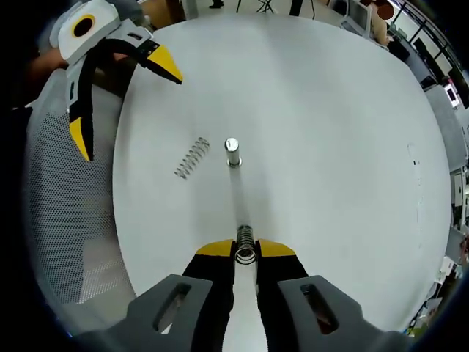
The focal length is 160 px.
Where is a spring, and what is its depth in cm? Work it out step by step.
Position in the image: (201, 147)
Edges: (179, 177), (206, 140)
Size in the image = √((206 - 179)² + (177 - 140)²) = 46 px
Real size ≈ 5.3 cm
Distance from the camera = focal length · real size / size in the image = 160 · 5.3 / 46 = 18.4 cm
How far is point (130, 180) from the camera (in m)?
0.168
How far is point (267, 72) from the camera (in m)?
0.200
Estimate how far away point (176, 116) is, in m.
0.184
